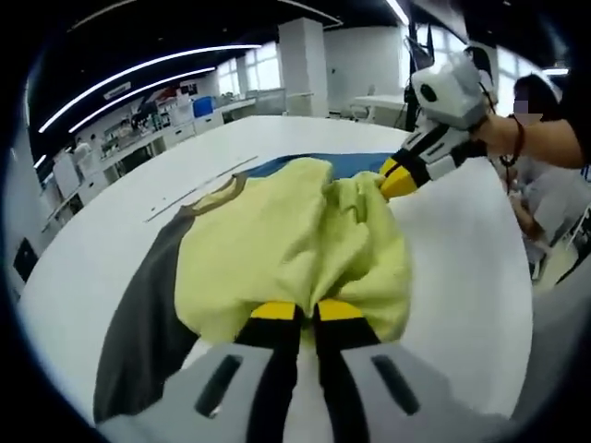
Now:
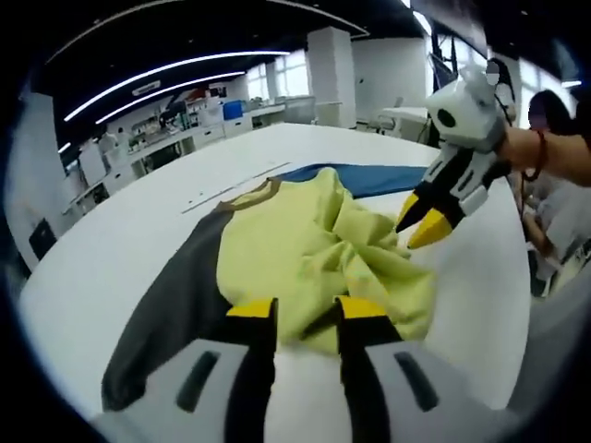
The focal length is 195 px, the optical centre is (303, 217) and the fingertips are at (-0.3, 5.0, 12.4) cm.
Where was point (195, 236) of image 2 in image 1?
[155, 250]
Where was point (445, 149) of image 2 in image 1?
[424, 123]
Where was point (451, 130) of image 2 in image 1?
[432, 105]
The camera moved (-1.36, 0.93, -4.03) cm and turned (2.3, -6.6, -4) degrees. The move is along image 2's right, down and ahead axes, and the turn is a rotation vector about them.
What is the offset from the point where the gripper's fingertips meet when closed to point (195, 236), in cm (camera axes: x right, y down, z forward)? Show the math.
Same point in image 1: (155, 250)
Lens distortion: too large to triangulate
Depth ≈ 27.7 cm
Right of the camera ≈ -17.4 cm
Down from the camera ≈ 3.2 cm
Offset = (right, down, depth) − fingertips = (-17.4, 3.2, 27.7) − (-0.3, 5.0, 12.4) = (-17.1, -1.8, 15.3) cm
Would the fingertips close on that exact spot? no
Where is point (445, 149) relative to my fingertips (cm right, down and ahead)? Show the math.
Same point in image 1: (424, 123)
Lens distortion: too large to triangulate
Depth ≈ 18.3 cm
Right of the camera ≈ 17.5 cm
Down from the camera ≈ -8.4 cm
Offset = (right, down, depth) − fingertips = (17.5, -8.4, 18.3) − (-0.3, 5.0, 12.4) = (17.8, -13.4, 5.9) cm
Would the fingertips close on that exact spot? no
